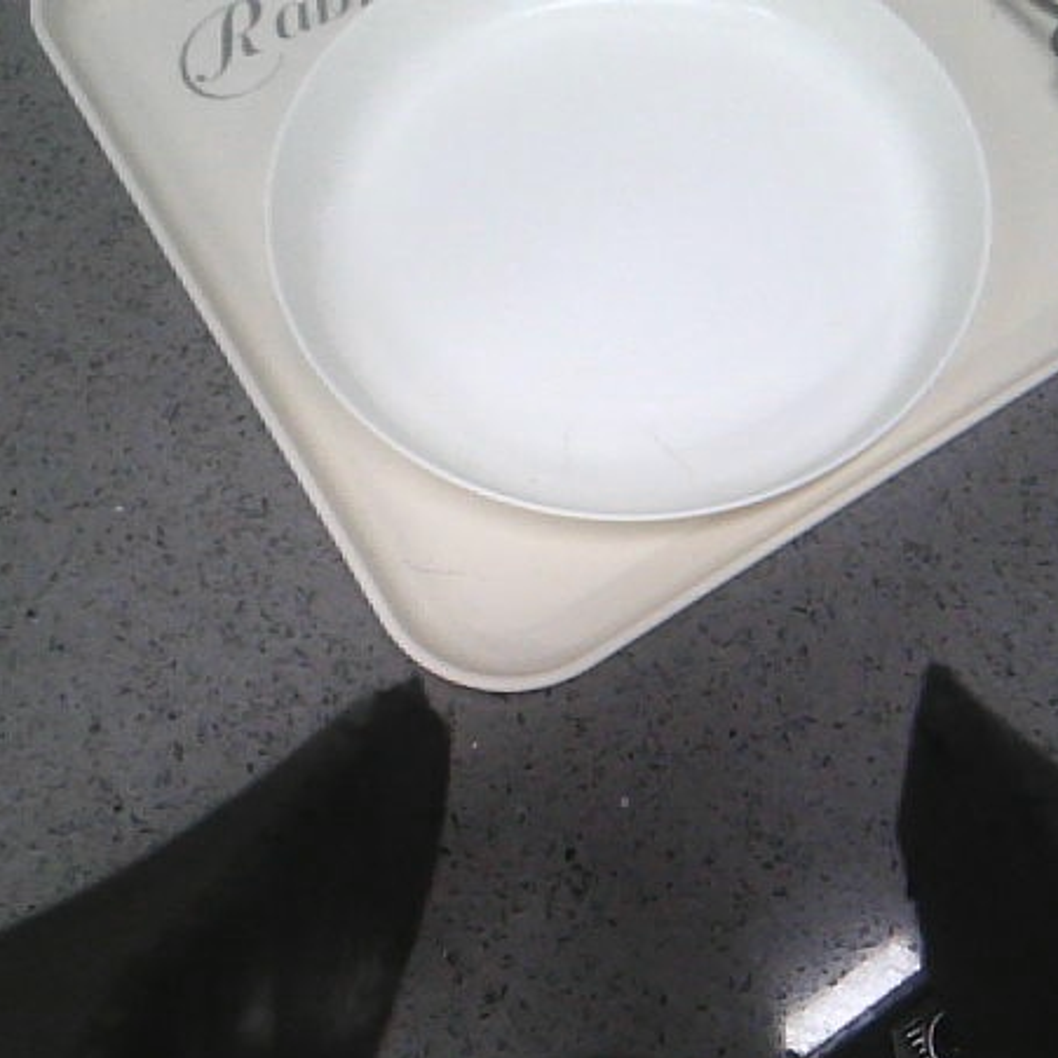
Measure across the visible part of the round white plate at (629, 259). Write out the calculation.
Actual size ≈ 18.2 cm
Edge pixels: (270, 259), (984, 259)
Size in the image = 984 - 270 = 714 px
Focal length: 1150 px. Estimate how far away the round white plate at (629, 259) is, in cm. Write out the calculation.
Depth = focal length × actual size / size in the image = 1150 × 18.2 / 714 = 29.3 cm
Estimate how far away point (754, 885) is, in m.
0.252
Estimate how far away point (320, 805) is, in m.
0.090
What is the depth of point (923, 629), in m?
0.275
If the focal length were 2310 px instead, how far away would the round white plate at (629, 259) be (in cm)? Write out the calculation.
Depth = focal length × actual size / size in the image = 2310 × 18.2 / 714 = 58.9 cm
